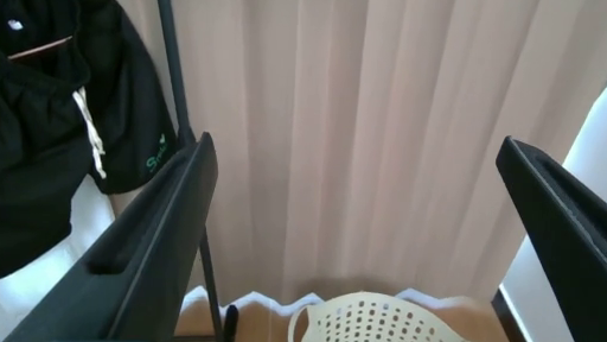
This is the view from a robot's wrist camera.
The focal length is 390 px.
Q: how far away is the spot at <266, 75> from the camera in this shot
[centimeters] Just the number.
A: 89.3
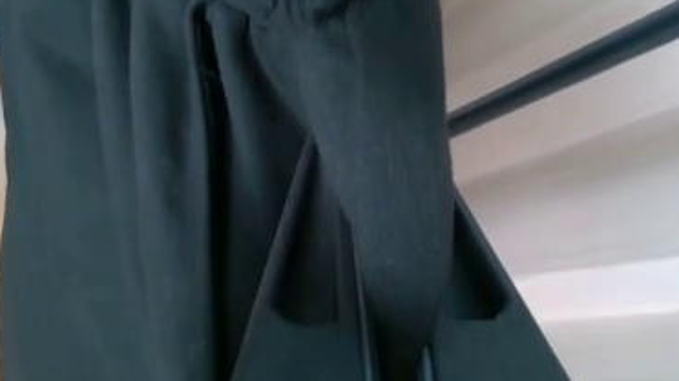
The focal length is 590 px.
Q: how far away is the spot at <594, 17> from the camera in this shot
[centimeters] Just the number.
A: 54.9
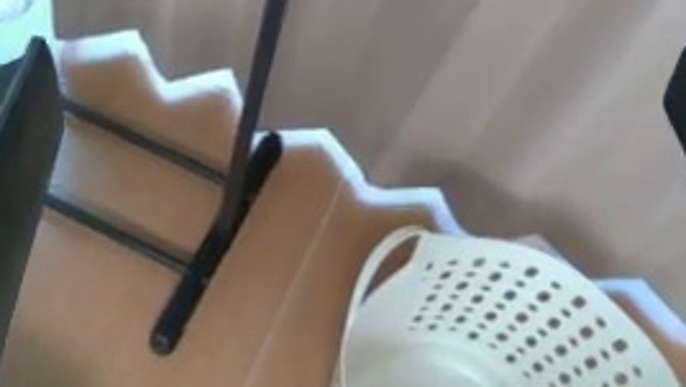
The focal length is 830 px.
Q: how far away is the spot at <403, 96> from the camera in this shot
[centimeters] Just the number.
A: 118.8
